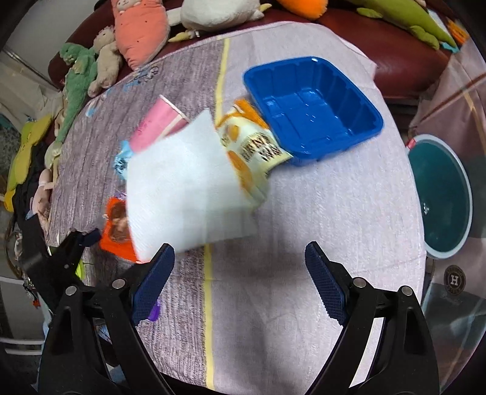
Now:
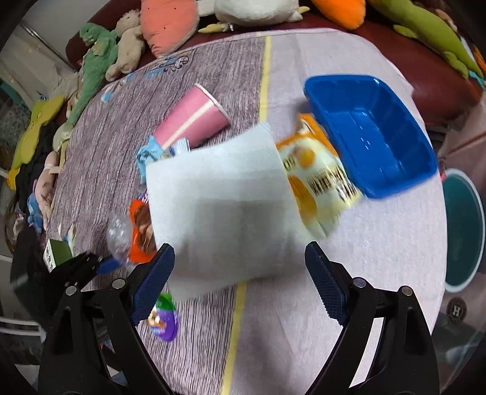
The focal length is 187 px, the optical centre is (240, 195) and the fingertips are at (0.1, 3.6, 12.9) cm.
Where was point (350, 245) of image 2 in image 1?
[302, 211]
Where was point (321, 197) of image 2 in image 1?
[251, 163]
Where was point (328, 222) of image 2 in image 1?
[263, 185]
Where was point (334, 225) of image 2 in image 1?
[269, 187]
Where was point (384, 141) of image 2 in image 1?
[332, 114]
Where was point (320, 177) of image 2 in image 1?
[245, 146]
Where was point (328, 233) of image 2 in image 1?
[266, 195]
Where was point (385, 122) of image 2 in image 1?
[330, 96]
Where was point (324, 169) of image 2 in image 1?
[246, 138]
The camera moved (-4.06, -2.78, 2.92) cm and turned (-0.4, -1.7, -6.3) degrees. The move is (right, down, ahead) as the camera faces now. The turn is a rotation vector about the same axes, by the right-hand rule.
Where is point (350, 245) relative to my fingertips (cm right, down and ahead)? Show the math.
Same point in image 1: (302, 211)
Lens distortion: too large to triangulate
Estimated depth ≈ 16.0 cm
Right of the camera ≈ 11.1 cm
Down from the camera ≈ 5.0 cm
From the fingertips = (right, down, depth) − fingertips = (11.1, 5.0, 16.0) − (0.1, 3.6, 12.9) = (11.0, 1.4, 3.1) cm
Is that point where the fingertips would close? no
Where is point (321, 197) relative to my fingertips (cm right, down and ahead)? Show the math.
Same point in image 1: (251, 163)
Lens distortion: too large to triangulate
Estimated depth ≈ 12.3 cm
Right of the camera ≈ 5.7 cm
Down from the camera ≈ 0.1 cm
From the fingertips = (right, down, depth) − fingertips = (5.7, 0.1, 12.3) − (0.1, 3.6, 12.9) = (5.6, -3.5, -0.6) cm
Is that point where the fingertips would close? no
